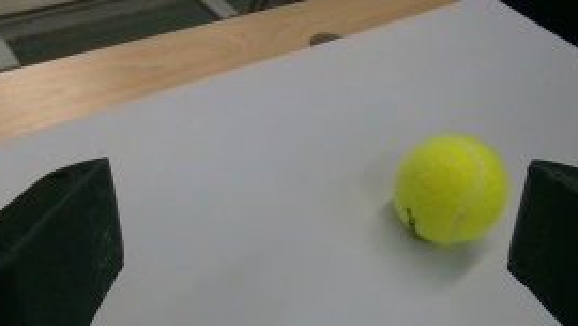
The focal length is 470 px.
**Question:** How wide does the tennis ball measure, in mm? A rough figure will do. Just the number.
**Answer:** 62

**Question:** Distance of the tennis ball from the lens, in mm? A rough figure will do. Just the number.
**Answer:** 256

